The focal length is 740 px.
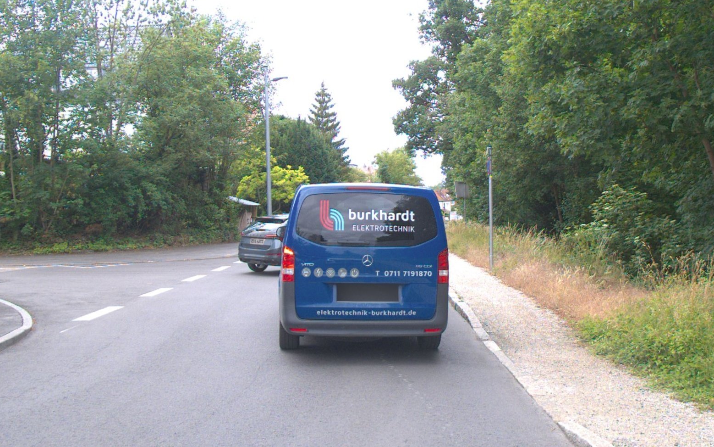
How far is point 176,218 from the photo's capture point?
31.6 m

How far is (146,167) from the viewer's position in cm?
2848

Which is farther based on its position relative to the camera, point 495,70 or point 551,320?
point 495,70

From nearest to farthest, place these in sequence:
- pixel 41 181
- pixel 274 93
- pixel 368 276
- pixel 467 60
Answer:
pixel 368 276 → pixel 41 181 → pixel 467 60 → pixel 274 93

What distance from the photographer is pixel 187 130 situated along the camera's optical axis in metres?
28.0

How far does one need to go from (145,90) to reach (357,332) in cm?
2496

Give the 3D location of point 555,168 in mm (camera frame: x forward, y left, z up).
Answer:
(22122, -5974, 1589)

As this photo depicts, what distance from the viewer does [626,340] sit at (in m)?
8.12

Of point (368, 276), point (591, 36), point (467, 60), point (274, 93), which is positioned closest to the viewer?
point (368, 276)

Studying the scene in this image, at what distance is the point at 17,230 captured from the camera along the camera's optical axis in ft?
82.8

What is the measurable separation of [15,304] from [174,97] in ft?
62.7

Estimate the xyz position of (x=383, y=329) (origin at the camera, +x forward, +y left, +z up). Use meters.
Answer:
(7.56, -0.27, -1.03)

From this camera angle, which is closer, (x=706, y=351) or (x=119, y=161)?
(x=706, y=351)

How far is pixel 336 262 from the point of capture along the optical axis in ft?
24.8

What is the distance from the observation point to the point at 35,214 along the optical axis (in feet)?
82.4

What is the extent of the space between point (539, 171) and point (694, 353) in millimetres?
16405

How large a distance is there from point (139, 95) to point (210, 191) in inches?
324

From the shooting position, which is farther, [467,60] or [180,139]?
[180,139]

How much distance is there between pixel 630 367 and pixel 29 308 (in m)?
9.31

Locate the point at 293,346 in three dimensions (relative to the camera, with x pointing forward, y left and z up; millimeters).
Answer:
(8317, 701, -1307)

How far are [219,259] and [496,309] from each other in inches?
599

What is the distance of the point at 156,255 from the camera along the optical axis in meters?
25.4

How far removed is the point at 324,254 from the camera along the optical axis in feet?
24.8
